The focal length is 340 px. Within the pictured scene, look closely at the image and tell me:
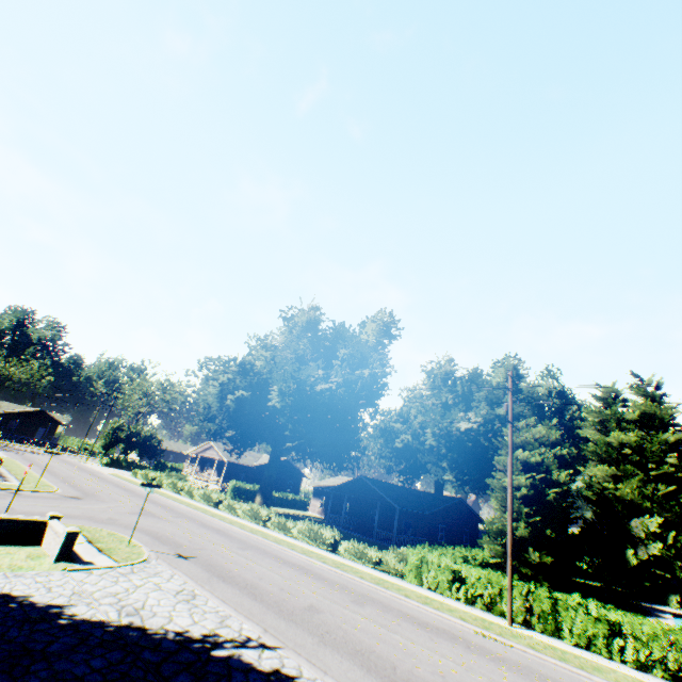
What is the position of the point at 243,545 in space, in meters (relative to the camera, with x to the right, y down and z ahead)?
(-5.68, 11.89, 19.88)

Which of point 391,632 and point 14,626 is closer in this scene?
point 14,626

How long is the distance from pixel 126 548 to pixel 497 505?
1030 inches

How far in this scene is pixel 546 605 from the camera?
49.7 feet

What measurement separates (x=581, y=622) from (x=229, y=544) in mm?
17139

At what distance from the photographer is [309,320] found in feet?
121

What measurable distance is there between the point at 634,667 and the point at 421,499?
2629 cm

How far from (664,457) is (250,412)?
150ft

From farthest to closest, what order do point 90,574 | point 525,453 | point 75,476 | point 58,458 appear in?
point 58,458 → point 75,476 → point 525,453 → point 90,574

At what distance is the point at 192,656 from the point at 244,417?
2587 cm

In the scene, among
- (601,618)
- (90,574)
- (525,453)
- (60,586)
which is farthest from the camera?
(525,453)

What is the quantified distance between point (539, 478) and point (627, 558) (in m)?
15.2

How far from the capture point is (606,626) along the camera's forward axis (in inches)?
543

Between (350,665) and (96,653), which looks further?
(350,665)

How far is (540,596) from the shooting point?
604 inches

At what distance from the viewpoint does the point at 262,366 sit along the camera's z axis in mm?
37094

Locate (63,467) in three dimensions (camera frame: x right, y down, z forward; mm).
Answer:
(-31927, 14523, 39219)

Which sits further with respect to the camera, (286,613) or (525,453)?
(525,453)

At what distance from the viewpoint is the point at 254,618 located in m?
10.3

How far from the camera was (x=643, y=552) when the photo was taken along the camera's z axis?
35.9m

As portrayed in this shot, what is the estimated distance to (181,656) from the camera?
7.56m

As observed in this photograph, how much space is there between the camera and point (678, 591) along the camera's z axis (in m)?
34.9

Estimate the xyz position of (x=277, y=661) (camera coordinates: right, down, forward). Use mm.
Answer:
(-1525, 7703, 8203)
